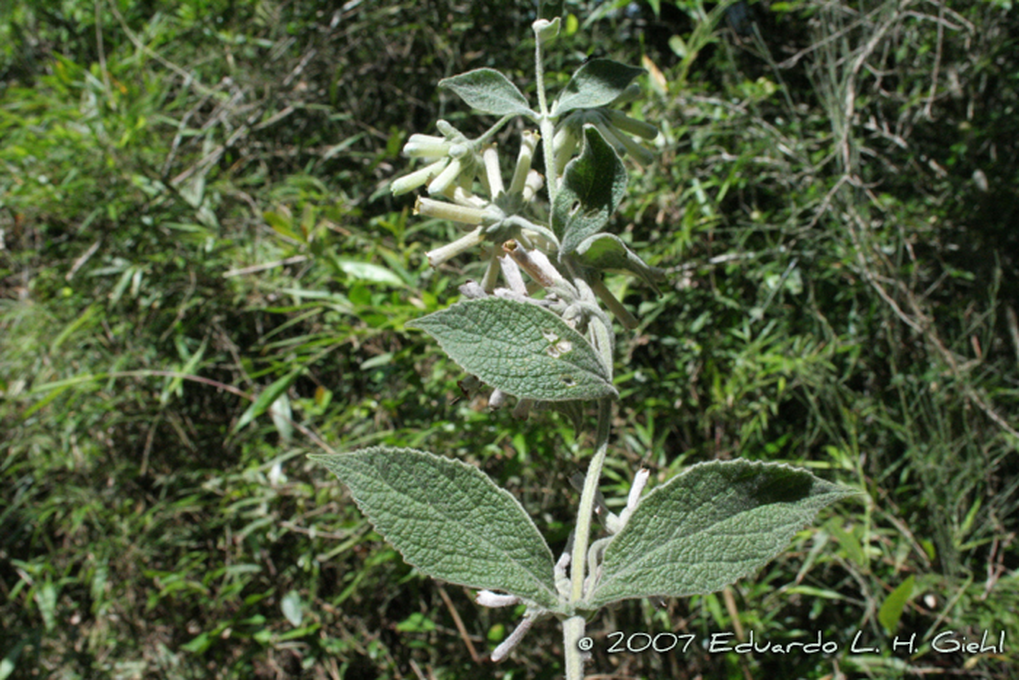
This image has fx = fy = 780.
range to the green leaf @ column 711, row 530 = 20.4 cm.
real distance pixel column 612, row 176 to the white tubular flower @ column 449, row 211 = 5.4 cm.
camera-nearest of pixel column 417, row 510 and the white tubular flower @ column 449, row 211 = Pixel column 417, row 510.
camera range to pixel column 462, row 159 = 25.6 cm.
viewer distance to pixel column 706, row 575 = 19.9 cm.
3D distance between the green leaf @ column 711, row 530 and pixel column 417, row 510 = 7.7 cm.
pixel column 612, row 176 camera distance = 22.0 cm.
